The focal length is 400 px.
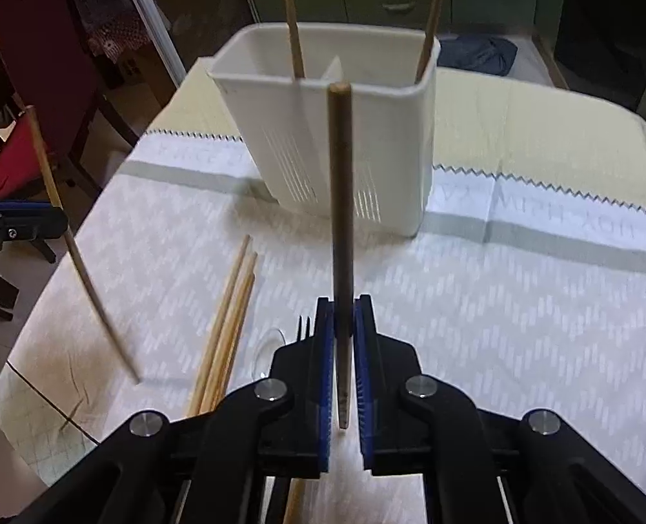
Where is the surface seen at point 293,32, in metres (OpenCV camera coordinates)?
(-0.016, -0.116, 0.178)

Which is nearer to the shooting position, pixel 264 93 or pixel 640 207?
pixel 264 93

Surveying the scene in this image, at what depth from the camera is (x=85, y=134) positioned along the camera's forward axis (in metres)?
1.123

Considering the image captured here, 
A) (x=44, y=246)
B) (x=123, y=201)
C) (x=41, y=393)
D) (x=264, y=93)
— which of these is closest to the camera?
(x=264, y=93)

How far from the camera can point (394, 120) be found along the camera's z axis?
0.672ft

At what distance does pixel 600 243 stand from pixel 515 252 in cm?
8.4

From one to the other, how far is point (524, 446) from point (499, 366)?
215 millimetres

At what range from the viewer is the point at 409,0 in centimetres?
141.7

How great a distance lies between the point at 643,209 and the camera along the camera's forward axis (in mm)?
284

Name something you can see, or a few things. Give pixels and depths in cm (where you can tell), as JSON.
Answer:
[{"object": "white utensil holder", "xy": [392, 140], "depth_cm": 22.0}, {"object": "darker chopstick", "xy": [342, 191]}]

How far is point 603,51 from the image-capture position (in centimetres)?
86.8

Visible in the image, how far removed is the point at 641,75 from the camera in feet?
2.284

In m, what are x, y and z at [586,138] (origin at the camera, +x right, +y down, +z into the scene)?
(0.277, -0.123, 0.335)

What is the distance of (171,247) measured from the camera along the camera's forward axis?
37.0 centimetres

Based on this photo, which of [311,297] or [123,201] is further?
[123,201]

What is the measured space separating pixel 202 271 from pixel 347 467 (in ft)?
0.683

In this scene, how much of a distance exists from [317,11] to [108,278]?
163.4 centimetres

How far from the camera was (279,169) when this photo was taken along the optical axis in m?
0.303
